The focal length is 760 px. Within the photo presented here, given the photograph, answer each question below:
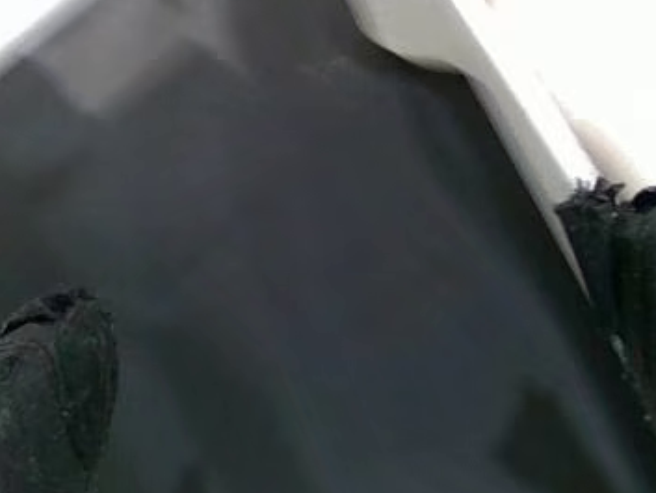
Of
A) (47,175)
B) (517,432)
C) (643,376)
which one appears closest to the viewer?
(643,376)

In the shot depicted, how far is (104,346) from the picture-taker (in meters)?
0.10

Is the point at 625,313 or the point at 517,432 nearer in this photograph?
the point at 625,313

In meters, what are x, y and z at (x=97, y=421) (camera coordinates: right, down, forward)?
(-0.028, 0.021, 0.091)

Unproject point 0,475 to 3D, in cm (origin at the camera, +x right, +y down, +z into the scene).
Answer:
(-3.0, 2.1, 6.8)

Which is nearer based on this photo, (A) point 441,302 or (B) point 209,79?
(A) point 441,302

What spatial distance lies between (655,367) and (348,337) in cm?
9.5

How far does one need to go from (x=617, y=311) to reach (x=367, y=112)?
130 mm

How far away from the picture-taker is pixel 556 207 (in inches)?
4.15

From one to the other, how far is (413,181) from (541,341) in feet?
0.17

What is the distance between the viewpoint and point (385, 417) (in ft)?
0.54

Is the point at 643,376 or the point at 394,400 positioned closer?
the point at 643,376

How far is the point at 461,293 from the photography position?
0.17m

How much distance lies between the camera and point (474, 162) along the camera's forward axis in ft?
0.64

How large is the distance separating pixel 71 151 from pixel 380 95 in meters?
0.10

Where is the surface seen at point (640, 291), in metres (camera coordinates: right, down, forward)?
(0.035, 0.005, 0.088)

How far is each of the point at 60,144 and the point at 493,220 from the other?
0.470 feet

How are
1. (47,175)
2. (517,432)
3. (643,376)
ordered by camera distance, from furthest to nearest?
(47,175) > (517,432) > (643,376)

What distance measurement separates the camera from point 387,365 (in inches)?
6.71

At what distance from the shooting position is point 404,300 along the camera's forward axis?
17.8cm

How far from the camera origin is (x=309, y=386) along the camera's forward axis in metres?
0.17

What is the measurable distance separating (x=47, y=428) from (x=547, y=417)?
0.358 ft

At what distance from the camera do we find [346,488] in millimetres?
158
